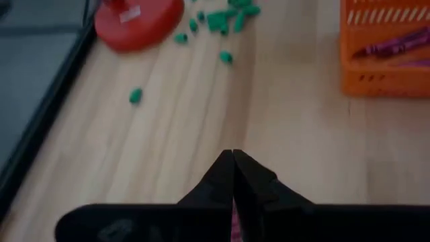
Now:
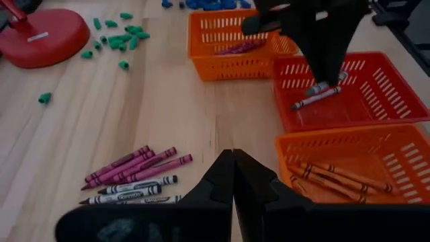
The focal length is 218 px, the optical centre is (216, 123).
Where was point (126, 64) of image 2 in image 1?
[229, 57]
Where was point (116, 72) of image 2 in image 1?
[216, 65]
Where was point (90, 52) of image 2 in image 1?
[184, 36]
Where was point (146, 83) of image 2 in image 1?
[256, 86]
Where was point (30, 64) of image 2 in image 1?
[122, 49]
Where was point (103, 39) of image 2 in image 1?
[201, 16]
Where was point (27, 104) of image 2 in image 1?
[118, 100]
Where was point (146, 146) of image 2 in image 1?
hidden
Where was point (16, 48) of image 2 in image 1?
[110, 30]
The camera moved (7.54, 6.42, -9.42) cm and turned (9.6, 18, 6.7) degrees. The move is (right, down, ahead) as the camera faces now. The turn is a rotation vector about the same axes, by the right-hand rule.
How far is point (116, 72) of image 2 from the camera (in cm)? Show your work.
In image 1: (216, 65)
Lens distortion: small
Without the rotation = (216, 65) rotated by (-9.6, -18, -6.7) degrees = (141, 105)
Parallax in y = 105 − 72 = 33 px
Pixels from centre = 105 − 123 = -18 px
Depth = (focal length × move down − pixels from centre × move ahead) / parallax = (218 × 6.42 − (-18) × (-9.42)) / 33 = (1399.56 − 169.56) / 33 = 1230 / 33 = 37.3 cm
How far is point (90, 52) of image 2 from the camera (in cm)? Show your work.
In image 1: (184, 36)
Lens distortion: small
Without the rotation = (184, 36) rotated by (-9.6, -18, -6.7) degrees = (103, 78)
Parallax in y = 78 − 52 = 26 px
Pixels from centre = 78 − 123 = -45 px
Depth = (focal length × move down − pixels from centre × move ahead) / parallax = (218 × 6.42 − (-45) × (-9.42)) / 26 = (1399.56 − 423.9) / 26 = 975.66 / 26 = 37.5 cm
